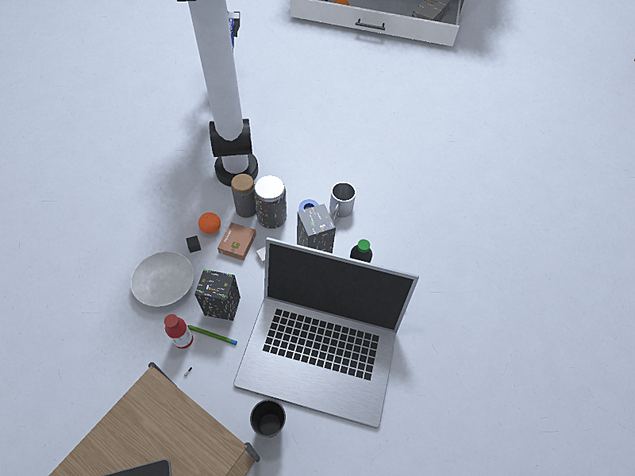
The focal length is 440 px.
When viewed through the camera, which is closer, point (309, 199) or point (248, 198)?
point (248, 198)

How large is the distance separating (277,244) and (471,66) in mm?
1156

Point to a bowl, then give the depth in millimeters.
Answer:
(162,278), 1153 millimeters

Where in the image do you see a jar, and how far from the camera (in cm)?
(271, 201), 114.3 cm

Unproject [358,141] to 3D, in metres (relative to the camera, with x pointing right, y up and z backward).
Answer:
(0.132, 0.312, -1.439)

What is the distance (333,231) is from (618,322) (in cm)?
78.4

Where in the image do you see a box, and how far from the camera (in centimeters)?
[316, 228], 101.5 centimeters

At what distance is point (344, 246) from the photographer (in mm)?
1231

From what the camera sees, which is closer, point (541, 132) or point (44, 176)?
point (44, 176)

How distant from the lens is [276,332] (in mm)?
1081

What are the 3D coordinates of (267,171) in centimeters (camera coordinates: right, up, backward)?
(-15.4, 20.3, -135.8)

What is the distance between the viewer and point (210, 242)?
4.004 ft

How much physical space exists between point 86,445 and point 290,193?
81.0cm

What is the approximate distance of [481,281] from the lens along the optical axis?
1.19m

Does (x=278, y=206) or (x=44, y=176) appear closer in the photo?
(x=278, y=206)

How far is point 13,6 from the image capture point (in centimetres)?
173.9

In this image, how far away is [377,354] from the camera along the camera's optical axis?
106.4cm

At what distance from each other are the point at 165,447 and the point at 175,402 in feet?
0.24

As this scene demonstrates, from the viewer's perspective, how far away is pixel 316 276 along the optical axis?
102.5 centimetres

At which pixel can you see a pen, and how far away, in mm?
(212,335), 1074 mm

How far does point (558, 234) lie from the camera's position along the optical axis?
4.204ft
